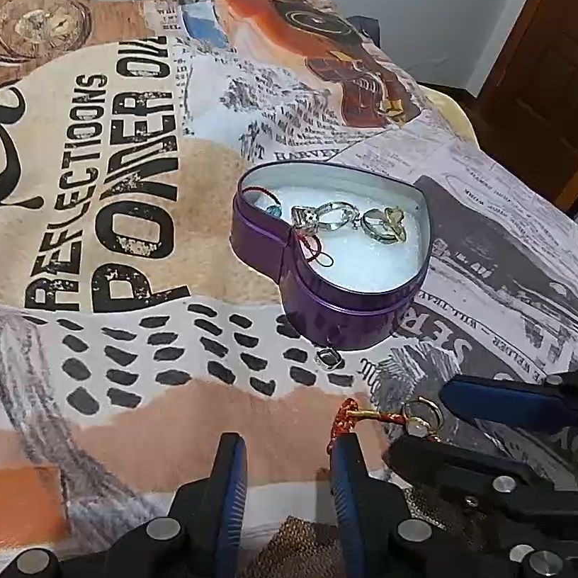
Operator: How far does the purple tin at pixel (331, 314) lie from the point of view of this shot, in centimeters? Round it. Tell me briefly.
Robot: In camera coordinates, the purple tin at pixel (331, 314) has a depth of 18 cm.
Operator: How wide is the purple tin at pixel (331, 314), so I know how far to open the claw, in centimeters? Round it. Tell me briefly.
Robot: The width of the purple tin at pixel (331, 314) is 9 cm.
